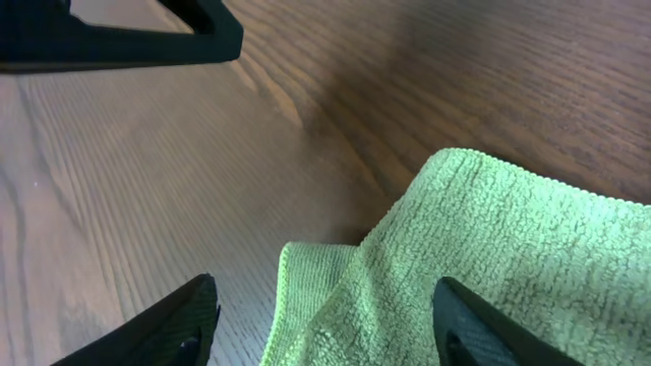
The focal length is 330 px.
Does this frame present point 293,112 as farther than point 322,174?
Yes

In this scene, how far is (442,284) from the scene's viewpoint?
90mm

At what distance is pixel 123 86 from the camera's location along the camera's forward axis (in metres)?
0.338

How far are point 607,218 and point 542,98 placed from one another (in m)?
0.079

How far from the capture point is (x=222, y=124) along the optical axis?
0.262m

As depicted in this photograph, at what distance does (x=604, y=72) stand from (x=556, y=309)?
0.134 m

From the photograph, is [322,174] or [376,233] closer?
[376,233]

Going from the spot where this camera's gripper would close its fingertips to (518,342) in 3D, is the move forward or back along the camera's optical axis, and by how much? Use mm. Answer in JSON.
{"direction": "back", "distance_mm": 35}

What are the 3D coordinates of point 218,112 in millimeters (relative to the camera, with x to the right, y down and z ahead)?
(-85, -57, 270)

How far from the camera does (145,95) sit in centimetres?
31.7

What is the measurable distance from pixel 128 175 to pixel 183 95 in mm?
85

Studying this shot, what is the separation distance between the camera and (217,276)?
8.19 inches

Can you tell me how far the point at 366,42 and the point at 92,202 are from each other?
263mm

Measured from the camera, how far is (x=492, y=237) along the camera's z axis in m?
0.136

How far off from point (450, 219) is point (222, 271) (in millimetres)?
142

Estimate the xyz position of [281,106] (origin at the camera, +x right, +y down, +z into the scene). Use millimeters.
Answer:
(-31, -57, 248)

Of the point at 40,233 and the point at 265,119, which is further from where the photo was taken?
the point at 40,233

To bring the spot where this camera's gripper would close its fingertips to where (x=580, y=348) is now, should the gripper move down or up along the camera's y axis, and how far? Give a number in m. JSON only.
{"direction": "down", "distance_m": 0.025}

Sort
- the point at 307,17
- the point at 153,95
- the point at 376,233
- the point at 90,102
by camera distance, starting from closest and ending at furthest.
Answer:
the point at 376,233 < the point at 307,17 < the point at 153,95 < the point at 90,102

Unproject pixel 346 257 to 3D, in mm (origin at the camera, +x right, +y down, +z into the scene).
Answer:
(11, 36, 156)

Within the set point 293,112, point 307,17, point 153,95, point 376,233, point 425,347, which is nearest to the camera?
point 425,347

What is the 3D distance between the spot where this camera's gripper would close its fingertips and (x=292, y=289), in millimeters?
63

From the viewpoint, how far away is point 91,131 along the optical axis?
32.6 centimetres

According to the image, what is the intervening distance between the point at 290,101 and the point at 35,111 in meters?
0.347

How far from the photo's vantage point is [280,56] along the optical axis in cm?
27.2

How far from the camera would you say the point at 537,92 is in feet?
0.605

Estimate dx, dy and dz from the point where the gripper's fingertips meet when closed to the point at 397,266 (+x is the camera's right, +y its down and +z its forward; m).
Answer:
(0.032, 0.001, 0.044)
